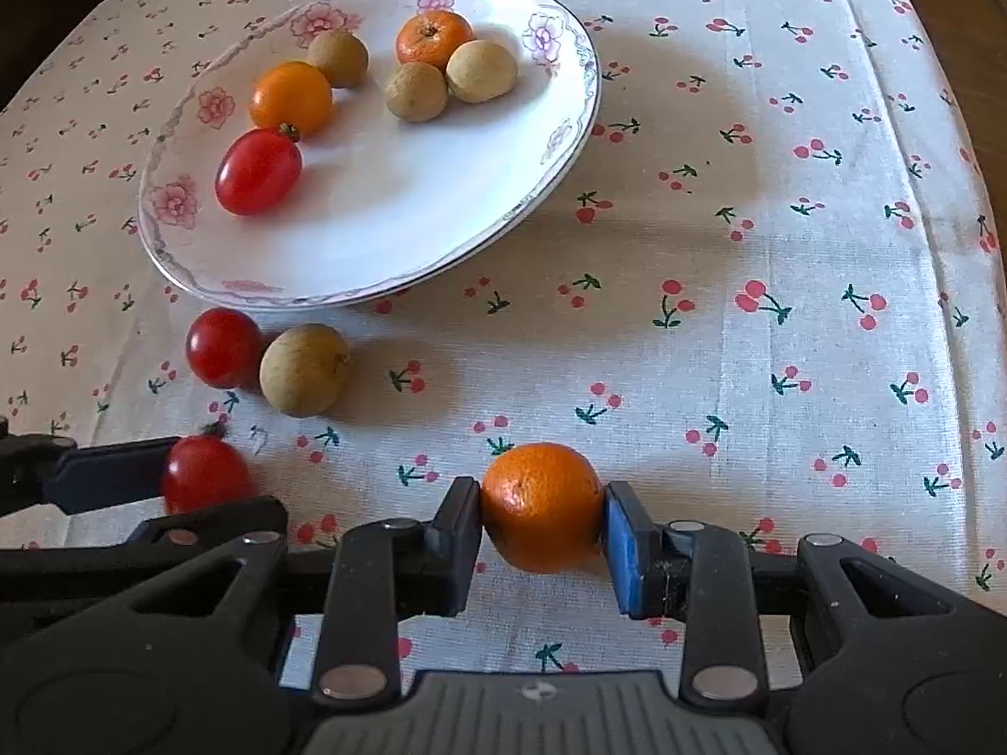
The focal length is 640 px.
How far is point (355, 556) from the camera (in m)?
0.085
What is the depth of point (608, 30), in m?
0.275
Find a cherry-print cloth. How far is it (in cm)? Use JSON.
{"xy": [751, 303], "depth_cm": 20.1}
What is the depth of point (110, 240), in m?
0.247
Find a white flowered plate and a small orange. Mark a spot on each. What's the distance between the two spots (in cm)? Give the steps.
White flowered plate: pixel (393, 200), depth ~ 23.1 cm
Small orange: pixel (539, 495), depth ~ 13.4 cm
Difference across the image ~ 10.3 cm
Depth difference = 23.1 - 13.4 = 9.7 cm
Straight-line distance = sqrt(difference across the image**2 + depth difference**2) = sqrt(10.3**2 + 9.7**2) = 14.1 cm
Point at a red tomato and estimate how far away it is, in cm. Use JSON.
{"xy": [260, 165], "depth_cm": 21.6}
